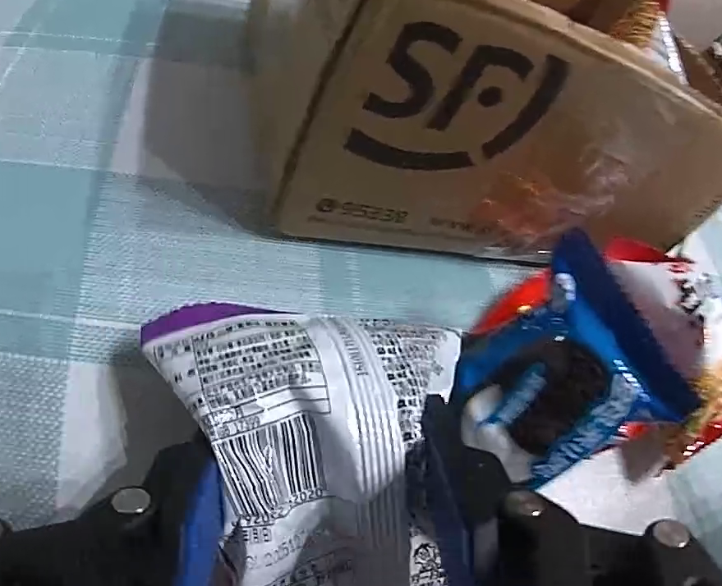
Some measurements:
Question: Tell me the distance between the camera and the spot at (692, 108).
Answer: 14.6 centimeters

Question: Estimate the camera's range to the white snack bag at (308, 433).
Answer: 9.9 centimeters

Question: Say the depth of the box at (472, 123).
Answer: 14.4 centimeters

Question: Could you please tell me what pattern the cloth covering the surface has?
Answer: The cloth has a checked pattern in pale teal and white.

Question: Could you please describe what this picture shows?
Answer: A gripper is around a white and purple snack package above a checked cloth, with other colourful packages and a cardboard box nearby.

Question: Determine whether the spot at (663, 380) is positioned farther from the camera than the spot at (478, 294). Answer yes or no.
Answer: No

